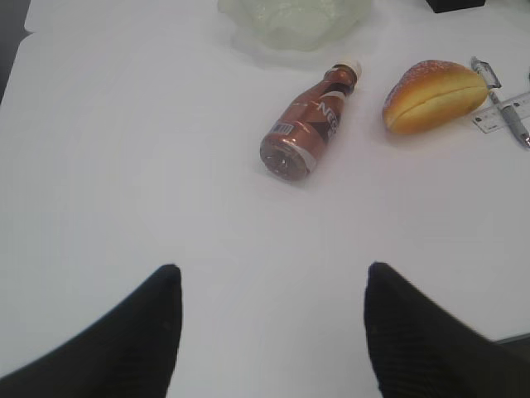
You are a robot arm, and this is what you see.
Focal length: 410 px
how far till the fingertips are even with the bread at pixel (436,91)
31.4 centimeters.
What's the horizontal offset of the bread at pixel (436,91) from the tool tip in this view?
16.5 centimeters right.
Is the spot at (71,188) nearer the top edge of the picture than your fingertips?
Yes.
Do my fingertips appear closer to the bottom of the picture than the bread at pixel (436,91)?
Yes.
